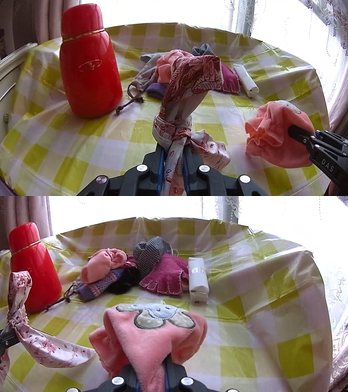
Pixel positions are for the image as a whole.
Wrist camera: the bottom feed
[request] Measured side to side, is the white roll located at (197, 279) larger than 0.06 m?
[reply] no
